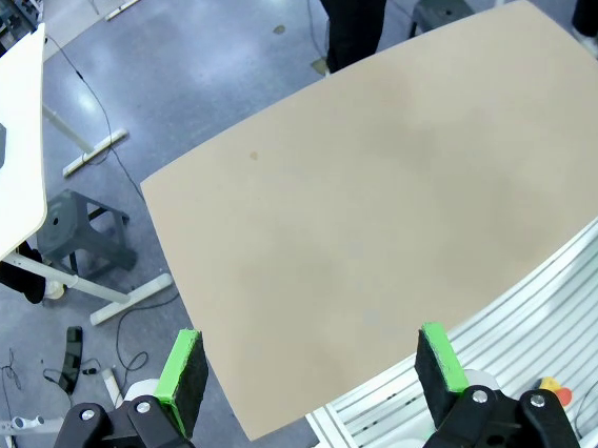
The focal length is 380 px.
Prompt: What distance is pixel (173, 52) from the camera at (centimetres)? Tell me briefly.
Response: From where the picture was taken, pixel (173, 52) is about 231.1 cm away.

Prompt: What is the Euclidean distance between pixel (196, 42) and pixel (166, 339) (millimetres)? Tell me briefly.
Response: Pixel (196, 42) and pixel (166, 339) are 1863 mm apart.

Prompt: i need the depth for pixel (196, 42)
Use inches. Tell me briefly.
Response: Pixel (196, 42) is at a depth of 90.4 in.

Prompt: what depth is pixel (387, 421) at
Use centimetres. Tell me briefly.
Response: The estimated depth of pixel (387, 421) from the camera is 68.1 cm.

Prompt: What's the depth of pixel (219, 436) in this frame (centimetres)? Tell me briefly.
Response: In camera coordinates, pixel (219, 436) has a depth of 141.4 cm.

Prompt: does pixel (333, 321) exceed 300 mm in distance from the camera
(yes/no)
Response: yes

